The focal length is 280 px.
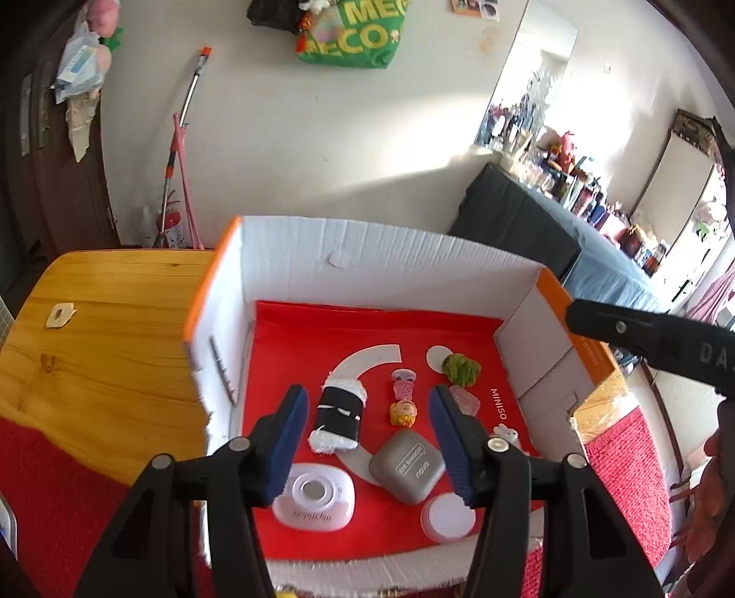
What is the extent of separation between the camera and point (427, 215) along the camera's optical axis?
121.4 cm

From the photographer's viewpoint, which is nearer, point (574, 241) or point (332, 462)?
point (332, 462)

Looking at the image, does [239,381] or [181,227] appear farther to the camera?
[181,227]

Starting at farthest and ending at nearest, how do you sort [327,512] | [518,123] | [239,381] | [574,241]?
[518,123]
[574,241]
[239,381]
[327,512]

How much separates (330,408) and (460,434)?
4.92 inches

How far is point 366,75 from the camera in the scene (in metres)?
0.74

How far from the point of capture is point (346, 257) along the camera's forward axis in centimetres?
21.6

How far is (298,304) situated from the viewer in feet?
0.79

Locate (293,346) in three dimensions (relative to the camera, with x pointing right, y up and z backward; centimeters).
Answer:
(-6.6, -2.4, -24.3)

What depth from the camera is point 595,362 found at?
0.17m

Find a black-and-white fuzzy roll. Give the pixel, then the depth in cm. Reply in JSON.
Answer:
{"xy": [339, 416], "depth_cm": 18.9}

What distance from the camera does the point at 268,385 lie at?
21.3 cm

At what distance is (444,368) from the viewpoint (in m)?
0.26

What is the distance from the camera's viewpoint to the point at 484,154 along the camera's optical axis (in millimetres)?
1011

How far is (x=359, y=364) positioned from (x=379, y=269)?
0.08 metres

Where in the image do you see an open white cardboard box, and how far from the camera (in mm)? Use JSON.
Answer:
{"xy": [368, 258], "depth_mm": 220}

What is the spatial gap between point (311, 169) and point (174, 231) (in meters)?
0.69

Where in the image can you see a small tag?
[59, 315]

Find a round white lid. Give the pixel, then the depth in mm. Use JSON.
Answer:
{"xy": [448, 515], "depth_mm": 158}

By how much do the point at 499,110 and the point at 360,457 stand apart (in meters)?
1.30

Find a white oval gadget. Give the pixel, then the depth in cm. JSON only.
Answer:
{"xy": [315, 502], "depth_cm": 13.9}

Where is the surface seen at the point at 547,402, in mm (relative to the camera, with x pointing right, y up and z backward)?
(170, -80, -223)

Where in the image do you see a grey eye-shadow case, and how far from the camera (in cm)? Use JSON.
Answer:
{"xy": [408, 465], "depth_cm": 17.6}
